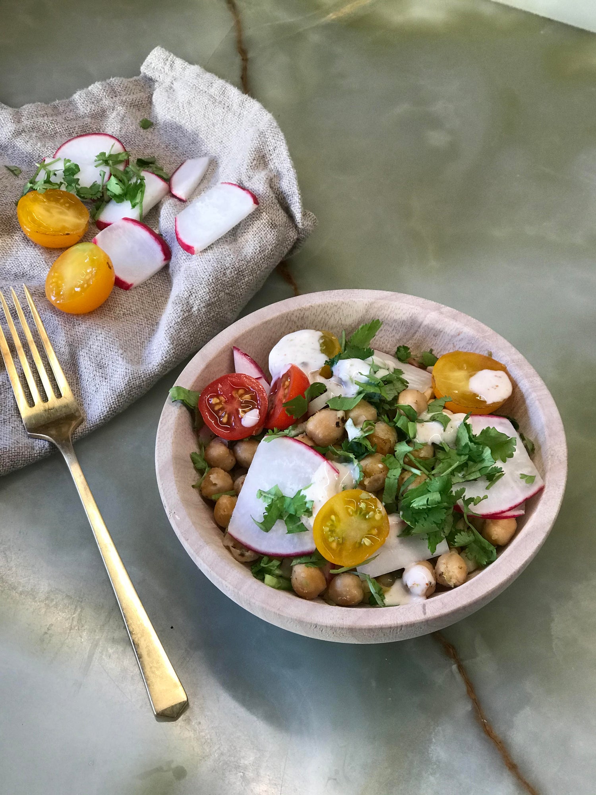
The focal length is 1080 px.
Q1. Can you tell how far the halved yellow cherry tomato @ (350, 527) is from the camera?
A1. The camera is 15.5 in from the halved yellow cherry tomato @ (350, 527).

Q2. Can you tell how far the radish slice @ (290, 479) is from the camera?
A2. The camera is 16.3 in from the radish slice @ (290, 479).

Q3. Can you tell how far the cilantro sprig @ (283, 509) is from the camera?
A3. The camera is 16.2 in from the cilantro sprig @ (283, 509).

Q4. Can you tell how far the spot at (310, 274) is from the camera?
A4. The camera is 21.7 in from the spot at (310, 274).

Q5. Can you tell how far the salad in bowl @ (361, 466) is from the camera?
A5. The camera is 16.4 in from the salad in bowl @ (361, 466).

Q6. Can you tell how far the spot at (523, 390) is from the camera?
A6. The camera is 17.1 in from the spot at (523, 390).

